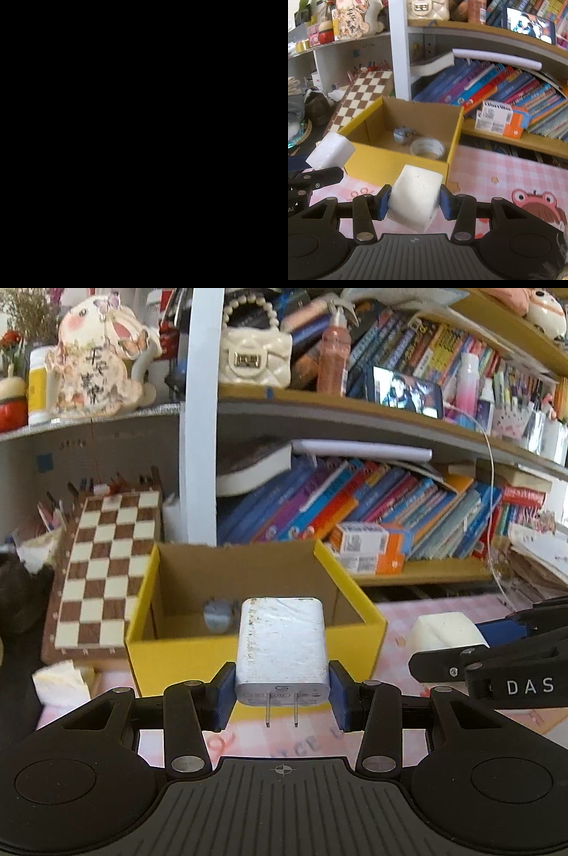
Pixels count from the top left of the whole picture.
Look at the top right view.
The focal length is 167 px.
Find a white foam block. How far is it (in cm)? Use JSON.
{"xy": [415, 197], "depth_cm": 12.2}
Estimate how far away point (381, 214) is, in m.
0.097
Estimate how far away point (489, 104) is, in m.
0.405
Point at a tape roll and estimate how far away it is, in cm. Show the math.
Location: (427, 148)
Opposite edges: (411, 144), (445, 151)
Apparent size = √((445 − 411)² + (151 − 144)²) = 35 px
True size ≈ 8.6 cm
Distance = focal length × true size ÷ apparent size = 167 × 8.6 ÷ 35 = 41.0 cm
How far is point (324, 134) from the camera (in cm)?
45.2
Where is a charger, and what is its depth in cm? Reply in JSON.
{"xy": [329, 152], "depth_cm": 16.3}
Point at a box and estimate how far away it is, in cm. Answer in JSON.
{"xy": [383, 165], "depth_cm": 30.2}
